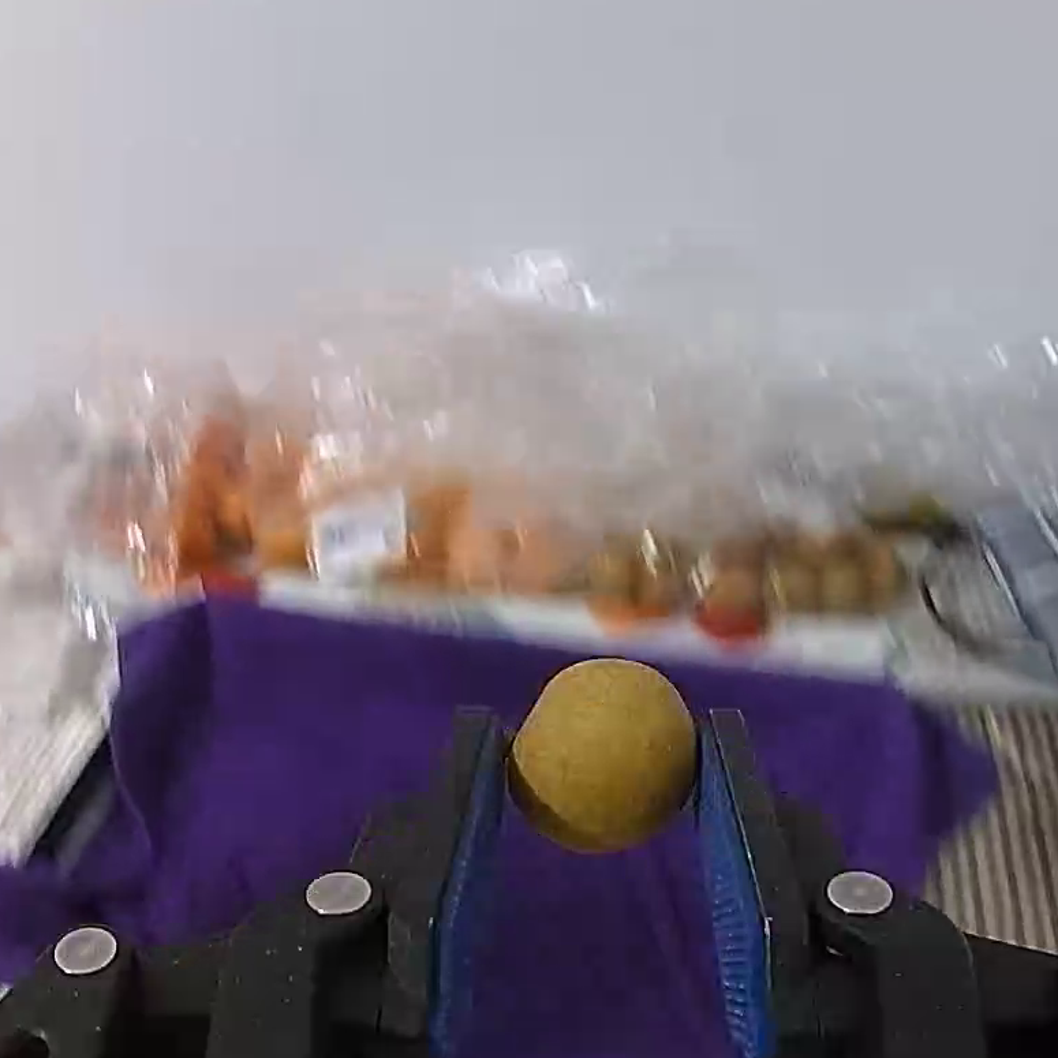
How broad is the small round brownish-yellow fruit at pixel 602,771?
2.7 centimetres
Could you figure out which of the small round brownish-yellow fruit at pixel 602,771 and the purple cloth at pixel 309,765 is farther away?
the purple cloth
